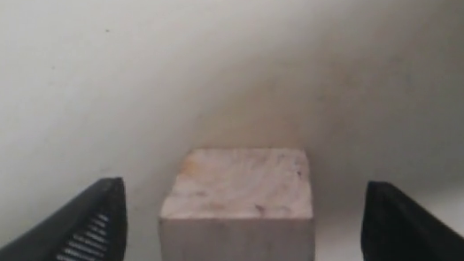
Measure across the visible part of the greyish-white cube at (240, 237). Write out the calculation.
Actual span ≈ 3.8 cm
Opposite edges: (160, 237), (313, 237)
Apparent span = 313 - 160 = 153 px
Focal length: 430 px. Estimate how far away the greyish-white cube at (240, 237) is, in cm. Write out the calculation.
Depth = focal length * actual span / apparent span = 430 * 3.8 / 153 = 10.7 cm
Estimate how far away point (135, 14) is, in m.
0.14
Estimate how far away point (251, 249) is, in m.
0.11
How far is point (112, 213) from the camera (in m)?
0.11
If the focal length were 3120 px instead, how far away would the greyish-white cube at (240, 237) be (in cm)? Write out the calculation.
Depth = focal length * actual span / apparent span = 3120 * 3.8 / 153 = 77.5 cm
